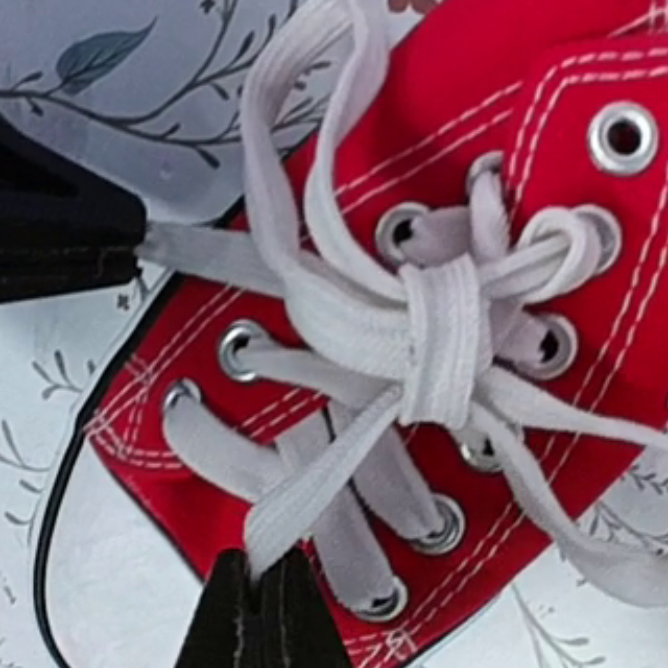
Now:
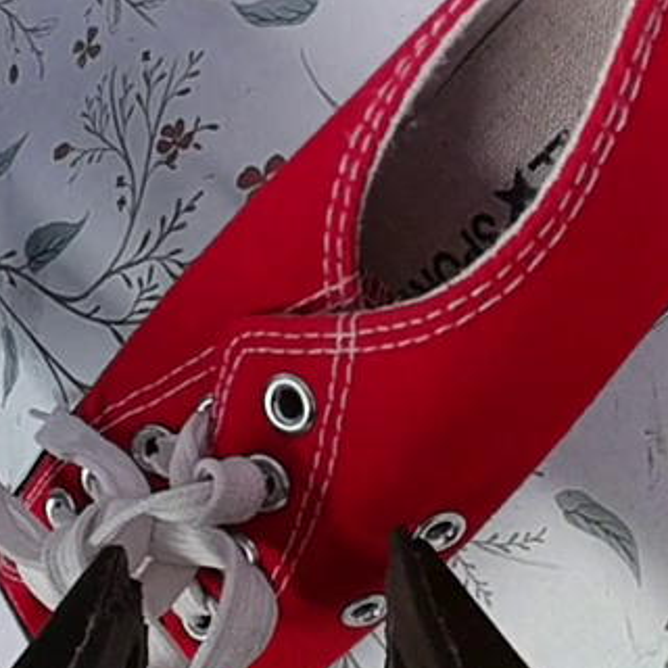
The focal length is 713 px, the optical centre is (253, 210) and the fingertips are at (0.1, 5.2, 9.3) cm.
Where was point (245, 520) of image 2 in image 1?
[577, 288]
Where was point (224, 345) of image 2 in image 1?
[531, 81]
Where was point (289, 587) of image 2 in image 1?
[623, 364]
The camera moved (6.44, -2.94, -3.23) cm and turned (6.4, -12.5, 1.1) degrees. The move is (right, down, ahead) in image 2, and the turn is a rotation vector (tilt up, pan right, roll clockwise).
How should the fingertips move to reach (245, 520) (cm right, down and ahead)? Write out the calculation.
In image 1: (577, 288)
Lens distortion: significant, but it mostly cancels in the depth
With the camera's turn undone = (577, 288) rotated by (-6.4, 12.5, -1.1) degrees = (801, 378)
Shift in x = 801 - 245 = 556 px
Pixels from centre = 801 - 253 = 548 px
Depth = (focal length * move right - pixels from centre * move ahead) / shift = (713 * 6.44 - 548 * (-3.23)) / 556 = (4591.72 - (-1770.04)) / 556 = 6361.76 / 556 = 11.4 cm
Right of the camera: about -0.1 cm
Down from the camera: about 5.3 cm
From the fingertips = (right, down, depth) - fingertips = (-0.1, 5.3, 11.4) - (0.1, 5.2, 9.3) = (-0.2, 0.1, 2.1) cm
Would closing now pinch that exact spot? no
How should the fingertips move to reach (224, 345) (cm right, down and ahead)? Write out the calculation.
In image 1: (531, 81)
Lens distortion: significant, but it mostly cancels in the depth
With the camera's turn undone = (531, 81) rotated by (-6.4, 12.5, -1.1) degrees = (722, 144)
Shift in x = 722 - 224 = 498 px
Pixels from centre = 722 - 253 = 469 px
Depth = (focal length * move right - pixels from centre * move ahead) / shift = (713 * 6.44 - 469 * (-3.23)) / 498 = (4591.72 - (-1514.87)) / 498 = 6106.59 / 498 = 12.3 cm
Right of the camera = (x - centre x) * depth / focal length = (224 - 253) * 12.3 / 713 = -0.5 cm
Down from the camera = (y - centre y) * depth / focal length = (345 - 210) * 12.3 / 713 = 2.3 cm
From the fingertips = (right, down, depth) - fingertips = (-0.5, 2.3, 12.3) - (0.1, 5.2, 9.3) = (-0.6, -2.9, 3.0) cm
Would closing now pinch that exact spot? no
